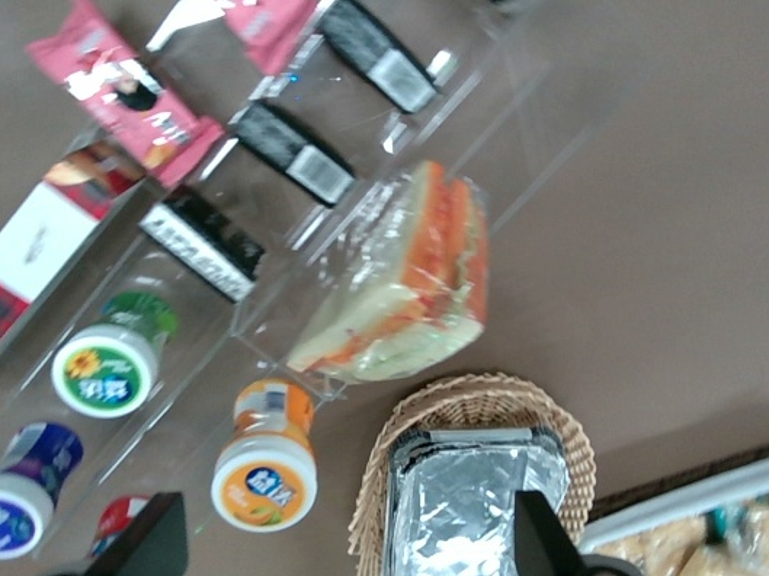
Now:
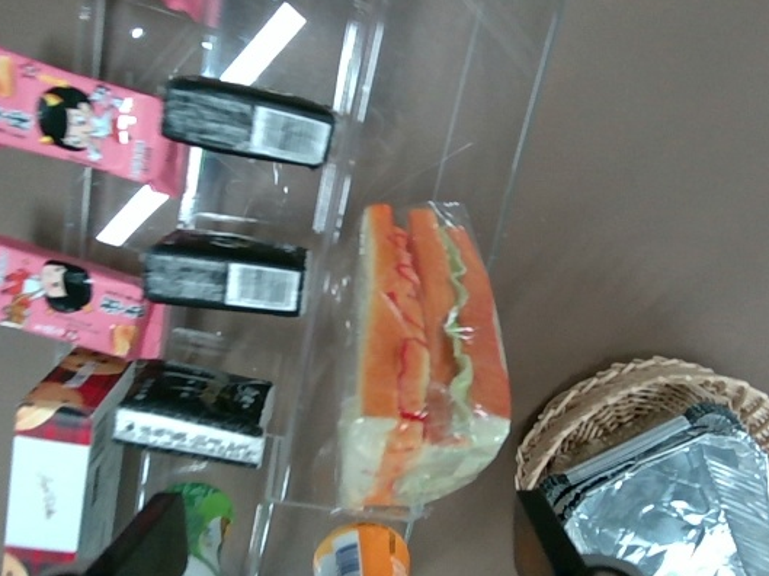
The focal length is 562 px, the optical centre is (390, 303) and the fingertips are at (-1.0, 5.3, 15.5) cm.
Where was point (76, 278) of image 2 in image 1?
[151, 86]
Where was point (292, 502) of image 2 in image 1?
[249, 343]
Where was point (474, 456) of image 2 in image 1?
[436, 348]
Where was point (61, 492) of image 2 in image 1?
[50, 248]
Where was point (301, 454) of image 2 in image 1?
[270, 312]
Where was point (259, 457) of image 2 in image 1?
[241, 297]
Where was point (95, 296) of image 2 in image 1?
[156, 108]
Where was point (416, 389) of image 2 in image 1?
[434, 283]
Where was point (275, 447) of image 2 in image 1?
[252, 297]
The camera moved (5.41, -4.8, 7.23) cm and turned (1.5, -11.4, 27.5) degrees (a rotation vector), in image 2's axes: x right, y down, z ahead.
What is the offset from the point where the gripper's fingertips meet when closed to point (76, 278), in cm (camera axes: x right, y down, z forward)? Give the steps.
Same point in image 1: (151, 86)
Lens distortion: small
With the camera's turn undone = (151, 86) rotated by (-1.5, 11.4, -27.5) degrees = (209, 216)
Shift in x = 209 − 76 = 133 px
Pixels from centre = 209 − 390 = -181 px
Depth = (focal length × move right − pixels from centre × move ahead) ÷ shift = (562 × 5.41 − (-181) × 7.23) ÷ 133 = (3040.42 − (-1308.63)) ÷ 133 = 4349.05 ÷ 133 = 32.7 cm
Right of the camera = (x − centre x) × depth ÷ focal length = (76 − 390) × 32.7 ÷ 562 = -18.3 cm
Down from the camera = (y − centre y) × depth ÷ focal length = (278 − 303) × 32.7 ÷ 562 = -1.5 cm
From the fingertips = (right, down, depth) − fingertips = (-18.3, -1.5, 32.7) − (-1.0, 5.3, 15.5) = (-17.3, -6.8, 17.2) cm
Between the fingers? no
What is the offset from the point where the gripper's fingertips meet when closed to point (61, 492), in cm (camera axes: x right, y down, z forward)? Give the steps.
Same point in image 1: (50, 248)
Lens distortion: small
With the camera's turn undone = (50, 248) rotated by (-1.5, 11.4, -27.5) degrees = (199, 390)
Shift in x = 199 − 61 = 138 px
Pixels from centre = 199 − 390 = -191 px
Depth = (focal length × move right − pixels from centre × move ahead) ÷ shift = (562 × 5.41 − (-191) × 7.23) ÷ 138 = (3040.42 − (-1380.93)) ÷ 138 = 4421.35 ÷ 138 = 32.0 cm
Right of the camera ≈ -18.9 cm
Down from the camera ≈ 10.9 cm
From the fingertips = (right, down, depth) − fingertips = (-18.9, 10.9, 32.0) − (-1.0, 5.3, 15.5) = (-17.9, 5.6, 16.5) cm
Between the fingers? no
